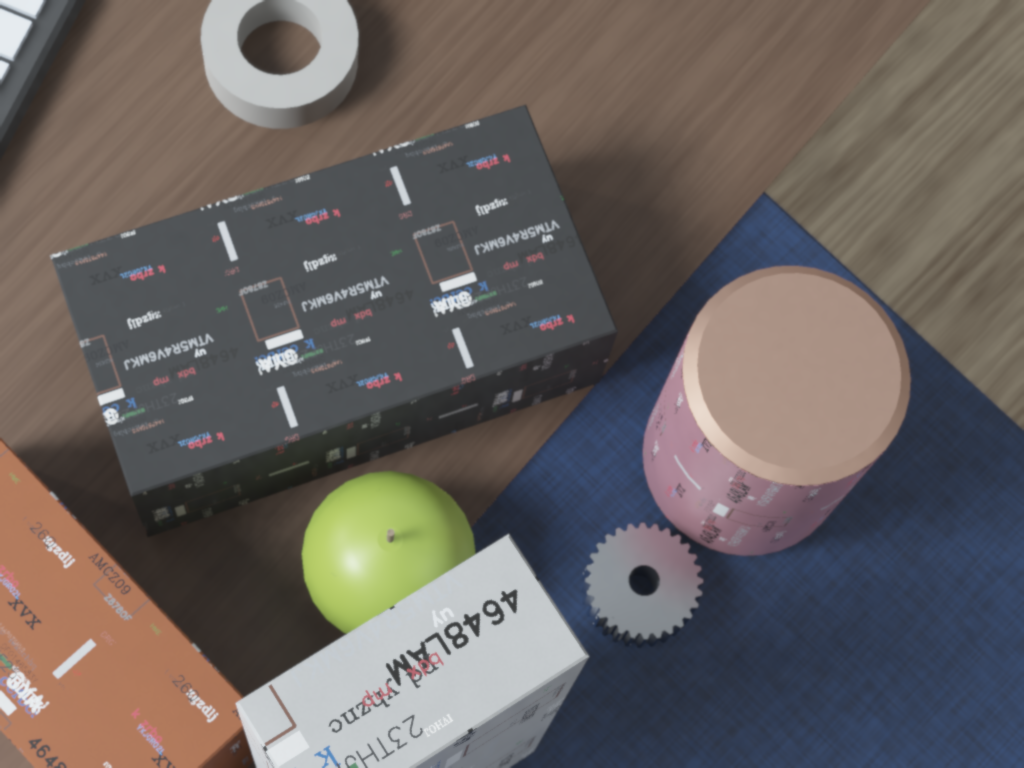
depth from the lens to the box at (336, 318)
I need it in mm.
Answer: around 746 mm
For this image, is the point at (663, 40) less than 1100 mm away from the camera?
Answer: yes
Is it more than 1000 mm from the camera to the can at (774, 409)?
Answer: no
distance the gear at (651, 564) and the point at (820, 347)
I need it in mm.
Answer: around 114 mm
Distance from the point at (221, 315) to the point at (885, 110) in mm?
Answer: around 979 mm
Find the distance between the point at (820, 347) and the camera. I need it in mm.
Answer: around 705 mm
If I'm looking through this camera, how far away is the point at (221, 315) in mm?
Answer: around 744 mm
